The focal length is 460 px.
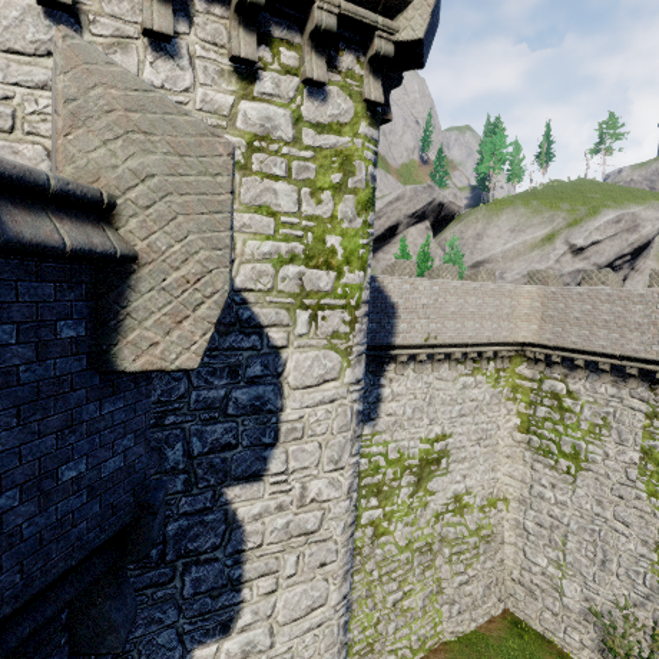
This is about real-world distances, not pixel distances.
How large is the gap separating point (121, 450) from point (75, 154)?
7.19 ft

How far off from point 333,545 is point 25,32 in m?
7.54

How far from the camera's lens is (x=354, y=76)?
6.49 meters

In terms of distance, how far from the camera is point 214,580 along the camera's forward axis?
6.10 metres

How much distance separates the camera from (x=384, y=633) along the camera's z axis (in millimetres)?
18479

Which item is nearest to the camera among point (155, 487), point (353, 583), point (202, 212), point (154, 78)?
point (202, 212)

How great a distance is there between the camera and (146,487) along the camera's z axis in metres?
3.89

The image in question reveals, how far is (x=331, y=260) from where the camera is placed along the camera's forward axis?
6594mm

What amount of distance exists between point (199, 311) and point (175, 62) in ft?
11.2

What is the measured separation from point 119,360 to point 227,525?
149 inches

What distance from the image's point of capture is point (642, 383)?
718 inches

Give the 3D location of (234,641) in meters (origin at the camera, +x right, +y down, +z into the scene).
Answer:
(-1.37, 4.44, 6.36)

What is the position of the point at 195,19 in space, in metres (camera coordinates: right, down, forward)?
(-1.56, -3.57, 5.26)

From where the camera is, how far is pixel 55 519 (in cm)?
288

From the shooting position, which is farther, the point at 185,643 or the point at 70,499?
the point at 185,643

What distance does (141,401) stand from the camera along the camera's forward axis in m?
3.73

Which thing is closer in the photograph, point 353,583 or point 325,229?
point 325,229

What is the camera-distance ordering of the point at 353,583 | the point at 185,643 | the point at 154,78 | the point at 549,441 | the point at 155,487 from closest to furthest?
the point at 155,487 → the point at 154,78 → the point at 185,643 → the point at 353,583 → the point at 549,441

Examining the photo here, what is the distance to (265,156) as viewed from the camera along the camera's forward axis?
589 cm

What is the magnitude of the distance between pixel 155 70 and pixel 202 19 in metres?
0.88

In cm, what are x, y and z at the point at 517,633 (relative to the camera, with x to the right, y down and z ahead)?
(843, 1377, 2106)

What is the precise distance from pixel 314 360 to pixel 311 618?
4.09m

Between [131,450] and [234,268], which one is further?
[234,268]
